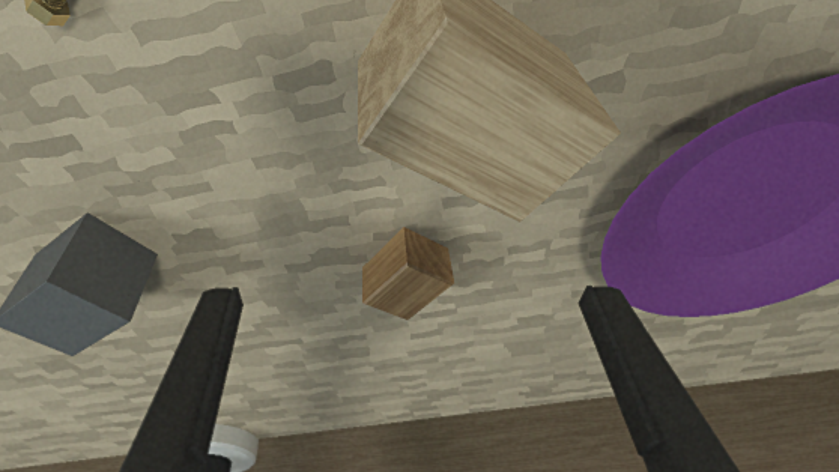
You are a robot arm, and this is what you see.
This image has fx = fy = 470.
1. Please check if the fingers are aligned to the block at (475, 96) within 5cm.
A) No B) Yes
B)
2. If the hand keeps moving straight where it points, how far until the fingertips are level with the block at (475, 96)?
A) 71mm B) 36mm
A)
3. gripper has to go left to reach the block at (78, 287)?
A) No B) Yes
B)
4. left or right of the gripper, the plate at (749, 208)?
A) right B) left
A)
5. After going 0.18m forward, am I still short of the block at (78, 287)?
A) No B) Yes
A)
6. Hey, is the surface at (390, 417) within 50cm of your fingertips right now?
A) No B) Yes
B)
